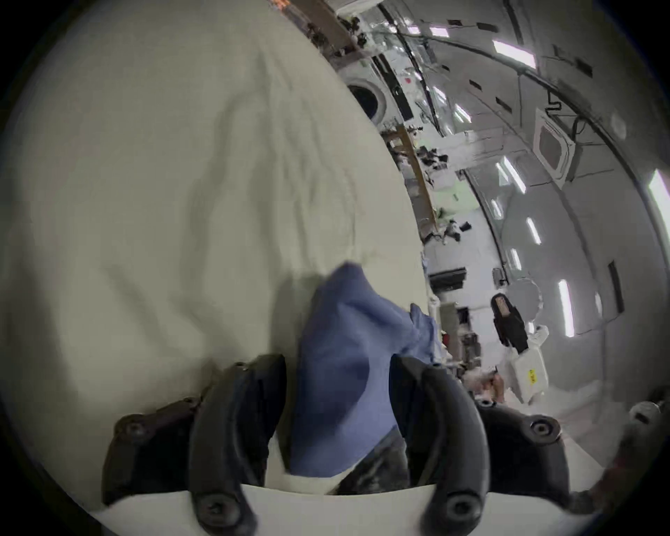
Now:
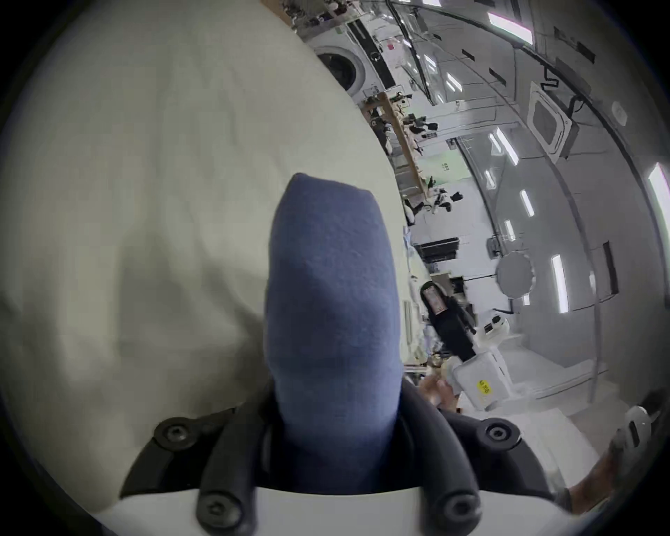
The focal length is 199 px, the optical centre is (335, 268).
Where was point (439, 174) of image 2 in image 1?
[449, 205]
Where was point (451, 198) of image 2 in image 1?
[460, 228]
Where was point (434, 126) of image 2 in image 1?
[445, 157]
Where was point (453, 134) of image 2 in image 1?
[462, 165]
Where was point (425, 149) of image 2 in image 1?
[436, 181]
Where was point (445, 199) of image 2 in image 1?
[454, 229]
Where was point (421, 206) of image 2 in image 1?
[430, 236]
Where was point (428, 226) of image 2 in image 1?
[437, 257]
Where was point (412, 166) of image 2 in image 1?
[425, 196]
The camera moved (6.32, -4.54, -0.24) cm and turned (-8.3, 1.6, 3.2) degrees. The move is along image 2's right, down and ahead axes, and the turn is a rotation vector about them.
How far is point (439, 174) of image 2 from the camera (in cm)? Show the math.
In image 1: (449, 205)
Lens distortion: too large to triangulate
Estimated depth ≈ 432.6 cm
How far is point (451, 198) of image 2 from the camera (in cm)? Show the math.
In image 1: (460, 228)
Lens distortion: too large to triangulate
Estimated depth ≈ 358.0 cm
